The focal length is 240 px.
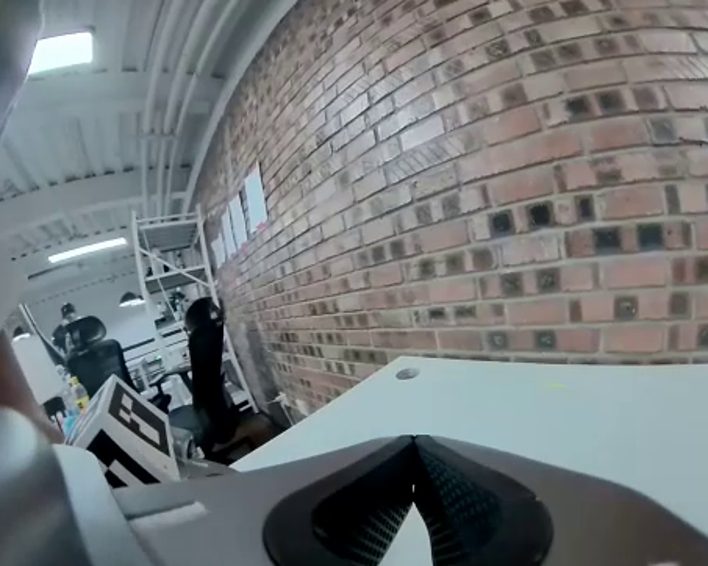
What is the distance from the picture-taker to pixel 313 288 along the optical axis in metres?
0.904

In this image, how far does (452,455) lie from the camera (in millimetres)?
70

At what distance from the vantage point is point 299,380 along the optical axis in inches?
46.95

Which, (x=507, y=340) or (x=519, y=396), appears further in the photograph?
(x=507, y=340)

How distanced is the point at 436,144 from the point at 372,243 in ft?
0.957

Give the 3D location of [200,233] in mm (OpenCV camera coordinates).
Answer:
(-1419, -475, 2121)

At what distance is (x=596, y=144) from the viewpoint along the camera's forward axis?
0.241 m

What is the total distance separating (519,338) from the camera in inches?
15.18

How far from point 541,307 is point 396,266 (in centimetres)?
35.5

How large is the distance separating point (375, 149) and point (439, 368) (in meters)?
0.568

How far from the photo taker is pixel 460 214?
0.453m

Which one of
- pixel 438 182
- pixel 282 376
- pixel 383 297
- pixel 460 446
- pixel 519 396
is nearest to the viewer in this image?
pixel 460 446

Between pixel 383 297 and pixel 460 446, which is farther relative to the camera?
pixel 383 297

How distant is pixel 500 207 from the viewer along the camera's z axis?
0.388 metres

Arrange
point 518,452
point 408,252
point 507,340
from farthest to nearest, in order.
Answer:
point 408,252, point 507,340, point 518,452

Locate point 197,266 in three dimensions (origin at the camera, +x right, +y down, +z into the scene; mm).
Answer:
(-1450, -182, 2124)

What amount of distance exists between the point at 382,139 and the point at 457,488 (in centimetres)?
67.6

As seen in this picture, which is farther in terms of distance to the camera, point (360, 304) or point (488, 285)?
point (360, 304)

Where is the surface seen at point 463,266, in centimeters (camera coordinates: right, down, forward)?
(22.8, -4.0, 46.3)

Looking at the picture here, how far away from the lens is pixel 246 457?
13.09 inches

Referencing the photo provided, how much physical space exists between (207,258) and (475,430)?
2446mm

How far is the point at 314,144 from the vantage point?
2.540ft

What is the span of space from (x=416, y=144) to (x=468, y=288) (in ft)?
1.150
